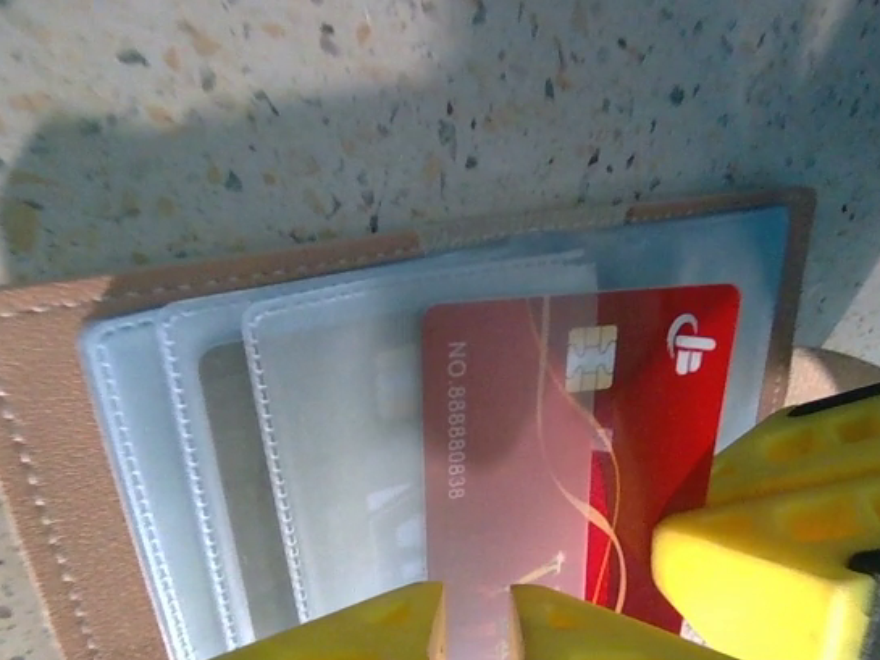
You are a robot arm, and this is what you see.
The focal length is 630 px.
Input: Which is the shorter reach from the fingertips, the card holder at pixel column 33, row 468 or the red card at pixel column 519, row 418?
Output: red card
